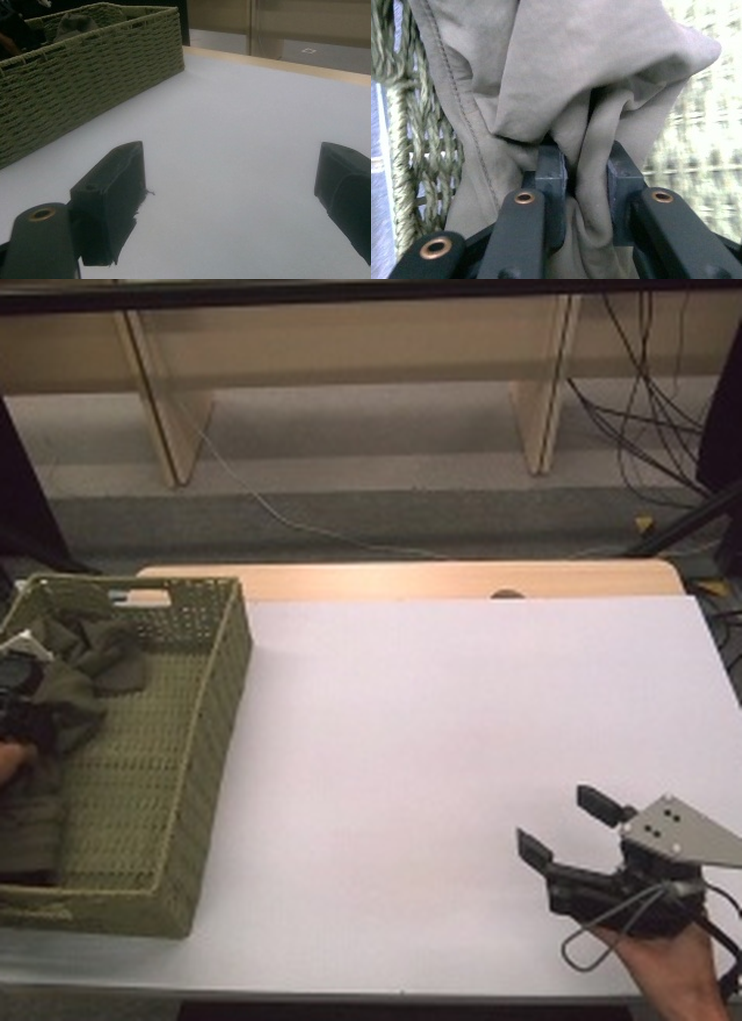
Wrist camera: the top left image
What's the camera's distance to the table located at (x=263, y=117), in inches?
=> It's roughly 14.1 inches from the lens.
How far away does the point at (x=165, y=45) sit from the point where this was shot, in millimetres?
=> Depth: 450 millimetres.
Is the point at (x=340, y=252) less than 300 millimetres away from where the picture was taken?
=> yes
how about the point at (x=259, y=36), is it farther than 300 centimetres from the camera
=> no
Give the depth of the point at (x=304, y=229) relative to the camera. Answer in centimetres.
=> Somewhere near 21.3 centimetres.
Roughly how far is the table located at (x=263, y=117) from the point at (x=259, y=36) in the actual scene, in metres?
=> About 1.392 metres, straight-line.
